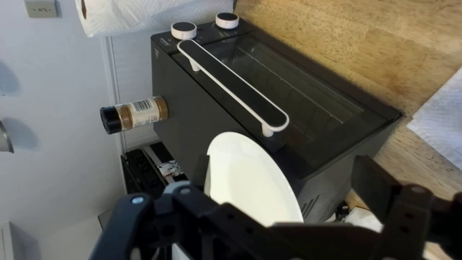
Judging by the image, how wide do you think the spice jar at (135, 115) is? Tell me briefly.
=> Approximately 4.0 centimeters.
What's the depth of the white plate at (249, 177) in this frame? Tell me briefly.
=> Approximately 29.4 centimeters.
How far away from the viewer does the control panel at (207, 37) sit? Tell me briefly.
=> I'd estimate 45.2 centimeters.
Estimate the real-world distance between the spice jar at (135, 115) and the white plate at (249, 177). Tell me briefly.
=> About 23.0 centimeters.
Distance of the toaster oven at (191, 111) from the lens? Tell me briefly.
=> Somewhere near 38.3 centimeters.
